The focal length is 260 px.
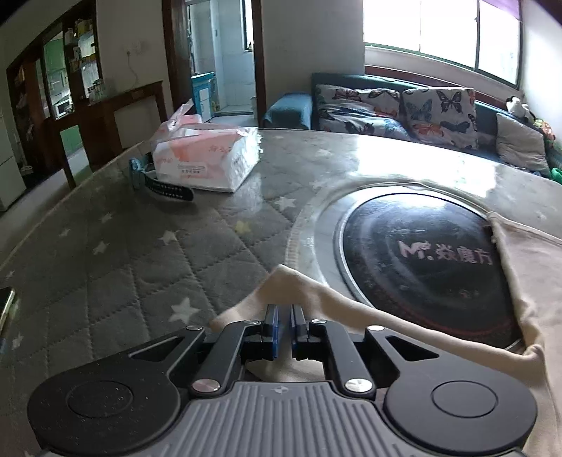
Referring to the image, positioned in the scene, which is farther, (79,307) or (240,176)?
(240,176)

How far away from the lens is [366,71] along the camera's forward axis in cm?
174.6

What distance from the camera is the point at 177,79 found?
69.80 inches

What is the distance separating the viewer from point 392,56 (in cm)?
183.1

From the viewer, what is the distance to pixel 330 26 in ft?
4.504

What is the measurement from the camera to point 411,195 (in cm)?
30.5

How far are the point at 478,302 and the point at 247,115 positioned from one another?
3.554 meters

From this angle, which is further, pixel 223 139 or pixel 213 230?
pixel 223 139

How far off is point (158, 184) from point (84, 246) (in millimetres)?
124

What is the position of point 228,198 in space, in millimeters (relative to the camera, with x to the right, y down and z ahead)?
(-64, -57, 300)

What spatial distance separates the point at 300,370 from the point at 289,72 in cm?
204.9

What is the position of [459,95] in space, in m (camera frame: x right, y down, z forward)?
(1.274, -1.093, 1.325)

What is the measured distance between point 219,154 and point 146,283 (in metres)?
0.169

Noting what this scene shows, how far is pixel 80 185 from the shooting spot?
37.8 cm

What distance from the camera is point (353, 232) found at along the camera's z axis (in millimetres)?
250

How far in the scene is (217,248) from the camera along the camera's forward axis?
0.236 meters

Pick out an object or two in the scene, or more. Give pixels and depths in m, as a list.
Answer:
- pink-and-white tissue pack (207, 158): 0.289 m
- dark strap (164, 188): 0.303 m
- narrow sleeve-like strip (315, 298): 0.171 m
- black induction plate (421, 261): 0.218 m
- sofa (403, 105): 1.511 m

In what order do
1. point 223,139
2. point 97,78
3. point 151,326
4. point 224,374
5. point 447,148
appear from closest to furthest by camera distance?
point 224,374, point 151,326, point 223,139, point 447,148, point 97,78
